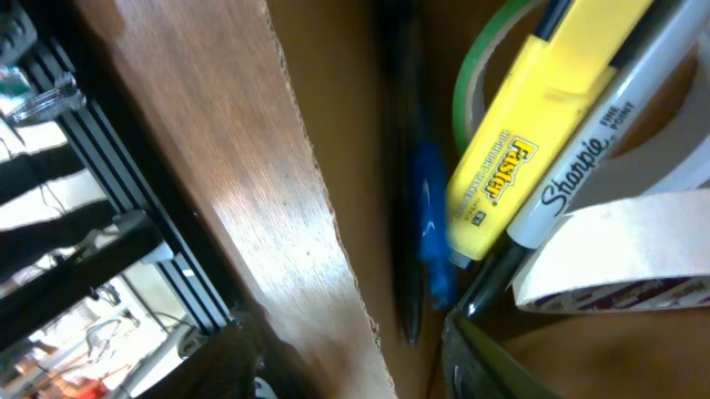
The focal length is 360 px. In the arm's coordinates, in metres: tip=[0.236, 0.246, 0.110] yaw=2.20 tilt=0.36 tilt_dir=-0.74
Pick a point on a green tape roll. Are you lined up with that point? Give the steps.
Green tape roll: at (469, 106)
Going straight down, the gripper lands at: (392, 243)
Error right in the image ≈ 0.018 m
Error up in the image ≈ 0.045 m
Image right, in the arm's axes = (cos(yaw), sin(yaw)) = (cos(2.20), sin(2.20)) = (-0.589, 0.808)
Image up, in the arm's axes = (-sin(yaw), cos(yaw)) = (-0.808, -0.589)
Move = error right × image right + error up × image up = 0.018 × (-0.589, 0.808) + 0.045 × (-0.808, -0.589) = (-0.047, -0.012) m
New position = tip + move = (0.236, 0.246) + (-0.047, -0.012) = (0.189, 0.234) m
Distance to move = √((-0.047)² + (-0.012)²) = 0.049 m
Lined up (within 0.02 m)? 0.049 ≥ 0.02, so no
